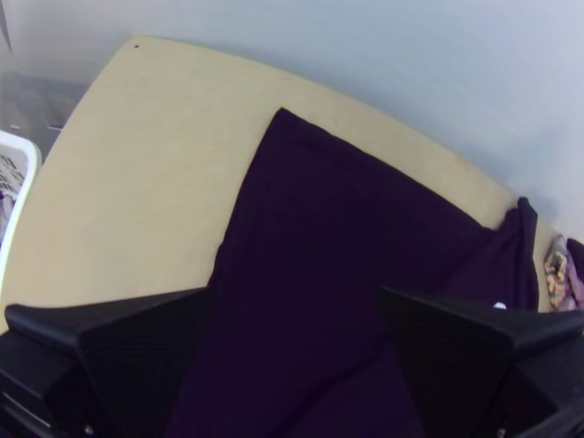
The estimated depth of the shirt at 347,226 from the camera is 32.1 centimeters.
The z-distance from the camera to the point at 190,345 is 8.6 centimeters.
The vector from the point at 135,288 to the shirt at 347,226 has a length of 24.0 centimeters.
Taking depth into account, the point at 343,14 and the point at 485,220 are 40.7 centimeters apart.
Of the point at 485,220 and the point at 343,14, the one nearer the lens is the point at 343,14.
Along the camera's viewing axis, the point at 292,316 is 27.3 centimeters out.
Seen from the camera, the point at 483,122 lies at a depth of 38.8 centimeters.
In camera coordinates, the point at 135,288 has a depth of 23.6 centimeters.
